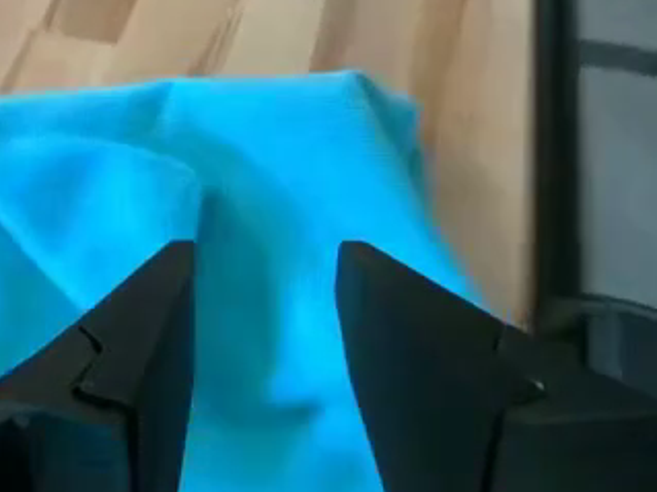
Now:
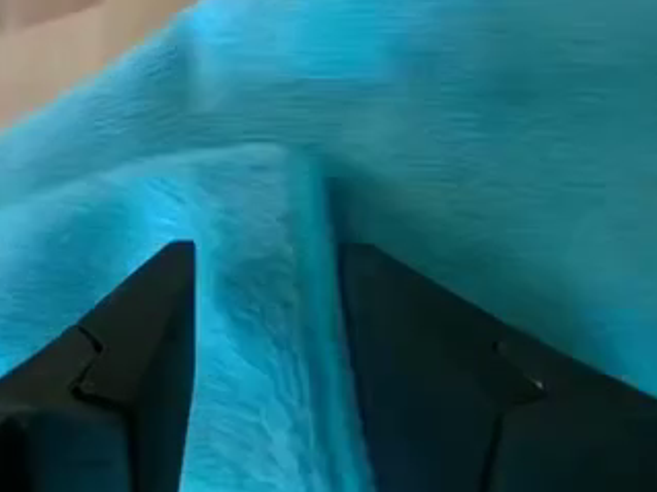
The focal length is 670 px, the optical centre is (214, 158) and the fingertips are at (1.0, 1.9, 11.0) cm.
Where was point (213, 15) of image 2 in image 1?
[182, 89]
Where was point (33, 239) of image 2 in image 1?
[46, 162]
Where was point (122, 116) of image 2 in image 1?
[117, 117]
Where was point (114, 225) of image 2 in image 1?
[96, 166]
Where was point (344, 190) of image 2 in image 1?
[210, 204]
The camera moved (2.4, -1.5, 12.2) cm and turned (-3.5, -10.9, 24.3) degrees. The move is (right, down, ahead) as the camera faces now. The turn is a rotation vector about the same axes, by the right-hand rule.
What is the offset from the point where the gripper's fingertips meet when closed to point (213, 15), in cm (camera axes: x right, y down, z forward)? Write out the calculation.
Same point in image 1: (182, 89)
Lens distortion: small
Corrected for the turn = (182, 89) rotated by (3.5, 10.9, -24.3) degrees = (272, 41)
Parallax in x = 272 − 213 = 59 px
Pixels from centre = 272 − 214 = 58 px
Depth = (focal length × move right − pixels from centre × move ahead) ÷ parallax = (670 × 2.4 − 58 × 12.2) ÷ 59 = (1608 − 707.6) ÷ 59 = 900.4 ÷ 59 = 15.3 cm
Right of the camera = (x − centre x) × depth ÷ focal length = (213 − 214) × 15.3 ÷ 670 = 0.0 cm
Down from the camera = (y − centre y) × depth ÷ focal length = (15 − 158) × 15.3 ÷ 670 = -3.3 cm
From the fingertips = (right, down, depth) − fingertips = (0.0, -3.3, 15.3) − (1.0, 1.9, 11.0) = (-1.0, -5.2, 4.3) cm
Between the fingers? no
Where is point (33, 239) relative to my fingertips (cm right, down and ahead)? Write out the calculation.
Same point in image 1: (46, 162)
Lens distortion: small
Corrected for the turn = (46, 162) rotated by (3.5, 10.9, -24.3) degrees = (181, 163)
Parallax in x = 181 − 33 = 148 px
Pixels from centre = 181 − 214 = -33 px
Depth = (focal length × move right − pixels from centre × move ahead) ÷ parallax = (670 × 2.4 − (-33) × 12.2) ÷ 148 = (1608 − (-402.6)) ÷ 148 = 2010.6 ÷ 148 = 13.6 cm
Right of the camera = (x − centre x) × depth ÷ focal length = (33 − 214) × 13.6 ÷ 670 = -3.7 cm
Down from the camera = (y − centre y) × depth ÷ focal length = (239 − 158) × 13.6 ÷ 670 = 1.6 cm
From the fingertips = (right, down, depth) − fingertips = (-3.7, 1.6, 13.6) − (1.0, 1.9, 11.0) = (-4.7, -0.3, 2.6) cm
Between the fingers? no
